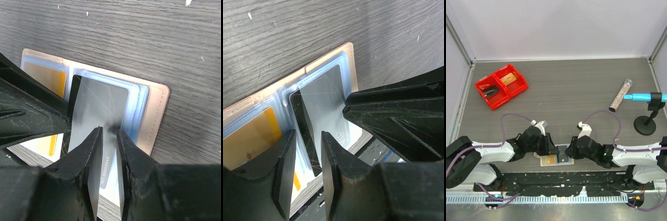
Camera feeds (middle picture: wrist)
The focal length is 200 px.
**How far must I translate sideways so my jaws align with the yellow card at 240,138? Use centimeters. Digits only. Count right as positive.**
-4.0

